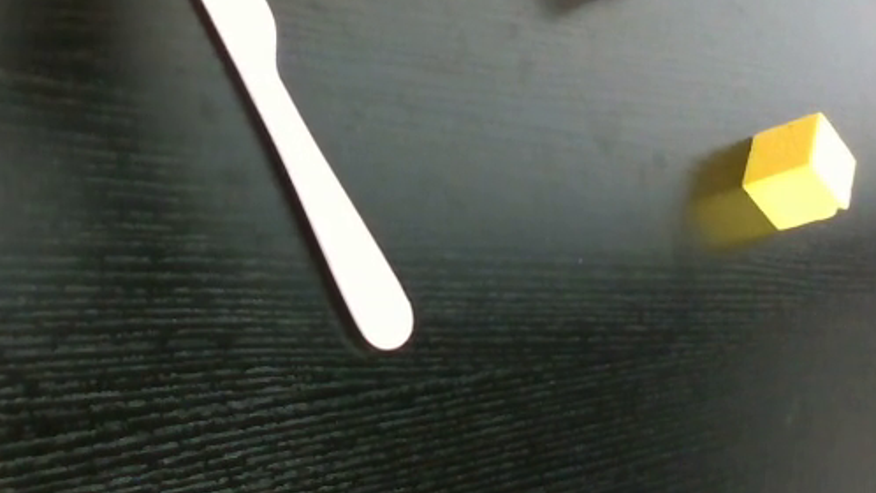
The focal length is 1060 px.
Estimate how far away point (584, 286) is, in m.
0.448
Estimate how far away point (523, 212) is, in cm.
43.6
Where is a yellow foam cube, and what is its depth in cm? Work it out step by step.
Pixel: (801, 162)
Endpoints: (782, 127), (816, 221)
Apparent span = √((816 − 782)² + (221 − 127)²) = 100 px
Physical span ≈ 5.3 cm
Depth = focal length × physical span / apparent span = 1060 × 5.3 / 100 = 56.2 cm
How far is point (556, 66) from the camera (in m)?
0.478
